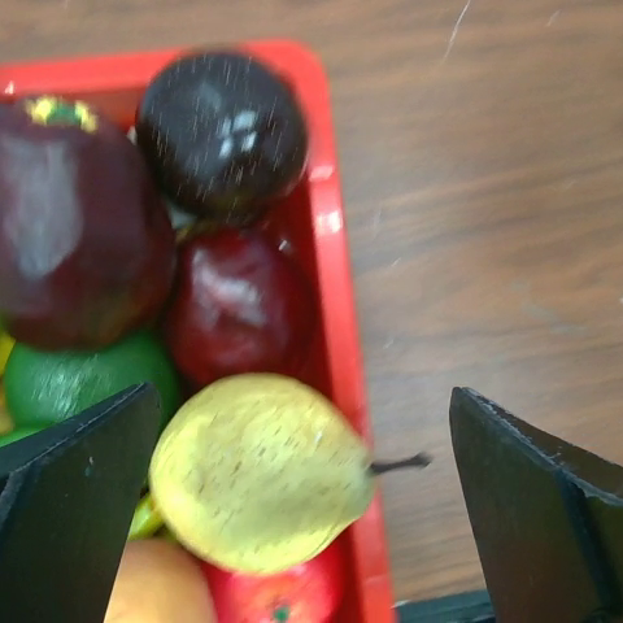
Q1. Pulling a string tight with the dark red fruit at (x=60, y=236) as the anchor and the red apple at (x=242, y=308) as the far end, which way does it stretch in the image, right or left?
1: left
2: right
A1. 2

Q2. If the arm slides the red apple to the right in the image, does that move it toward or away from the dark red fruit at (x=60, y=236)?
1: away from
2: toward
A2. 1

